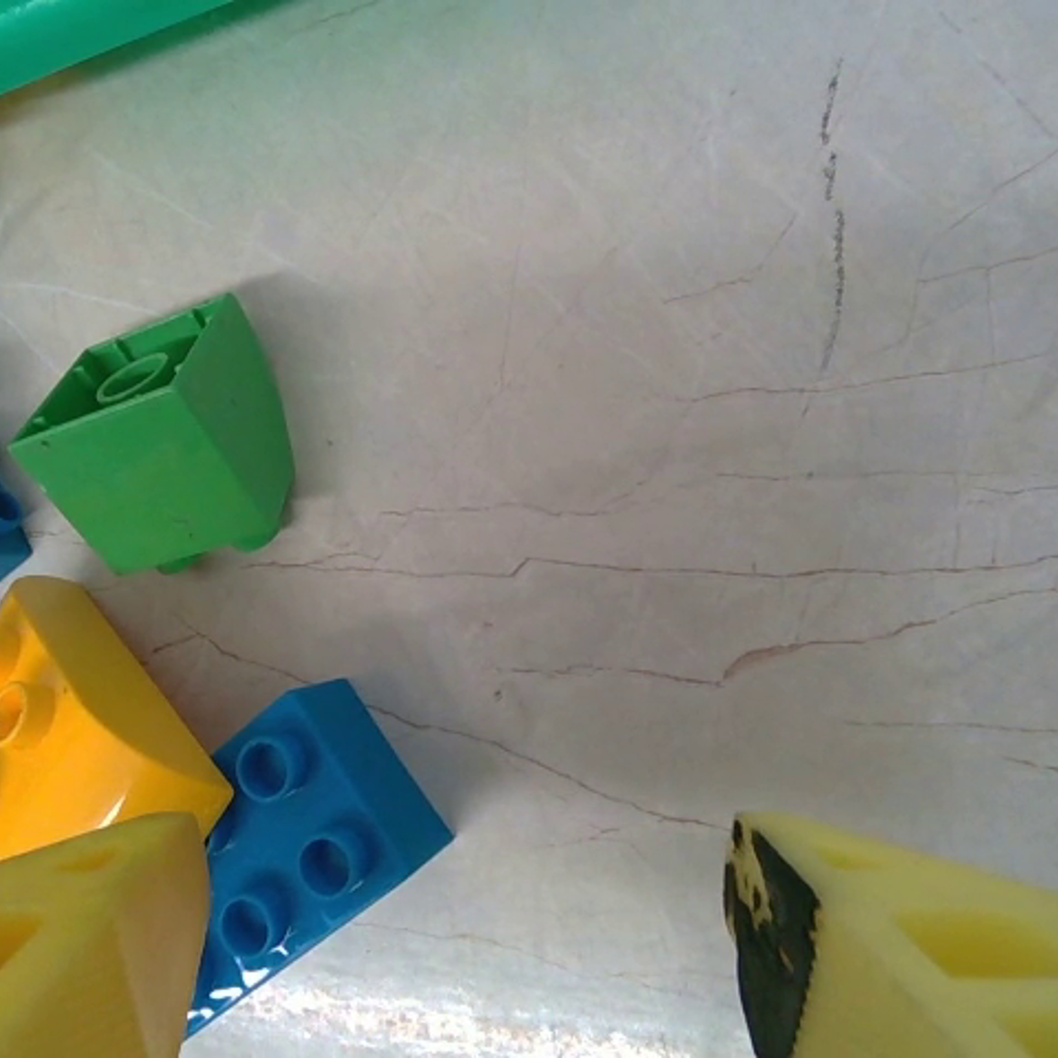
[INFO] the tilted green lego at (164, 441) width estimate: 1.6 inches
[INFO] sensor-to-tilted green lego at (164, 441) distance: 5.0 inches
